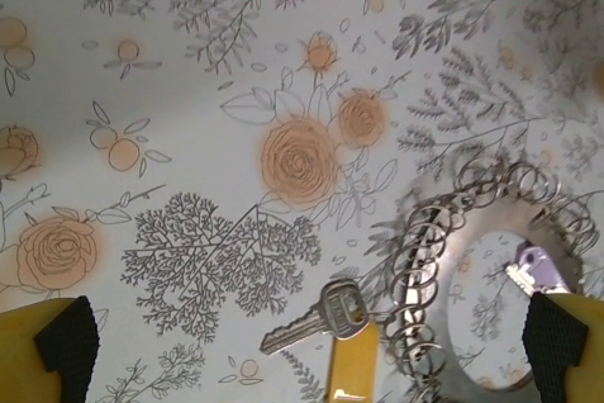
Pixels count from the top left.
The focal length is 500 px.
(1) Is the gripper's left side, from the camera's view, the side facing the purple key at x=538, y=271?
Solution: no
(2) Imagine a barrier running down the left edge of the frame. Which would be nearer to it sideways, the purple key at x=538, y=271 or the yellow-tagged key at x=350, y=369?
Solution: the yellow-tagged key
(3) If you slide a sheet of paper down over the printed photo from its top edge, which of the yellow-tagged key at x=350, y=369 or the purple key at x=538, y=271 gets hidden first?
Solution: the purple key
